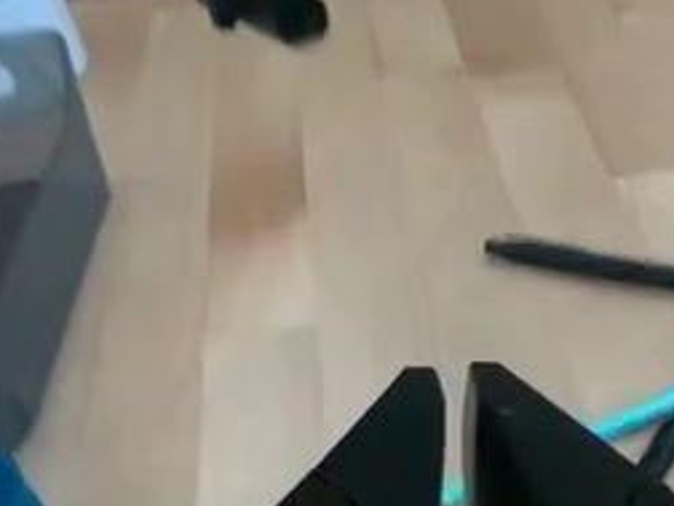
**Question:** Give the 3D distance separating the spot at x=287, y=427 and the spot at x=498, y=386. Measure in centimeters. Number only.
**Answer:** 23.4

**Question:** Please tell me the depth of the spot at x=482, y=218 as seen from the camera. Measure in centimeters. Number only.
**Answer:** 38.6

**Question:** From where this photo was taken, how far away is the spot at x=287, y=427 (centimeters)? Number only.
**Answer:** 32.3

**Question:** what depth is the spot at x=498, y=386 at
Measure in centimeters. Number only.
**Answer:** 9.7

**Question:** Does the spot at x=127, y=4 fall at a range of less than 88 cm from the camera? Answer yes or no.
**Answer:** yes

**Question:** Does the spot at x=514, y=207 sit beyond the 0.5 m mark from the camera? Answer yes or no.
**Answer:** no

